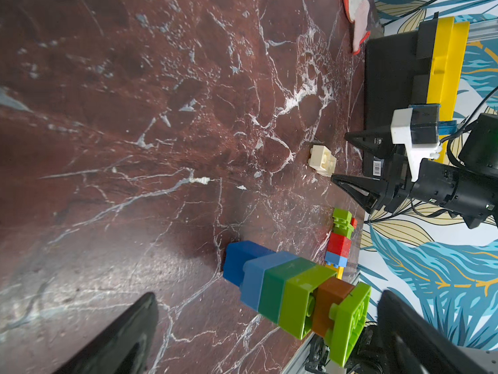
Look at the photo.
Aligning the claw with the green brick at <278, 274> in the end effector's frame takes 0.3 in to the right and 2.1 in down.
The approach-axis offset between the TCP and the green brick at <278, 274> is 2.3 in.
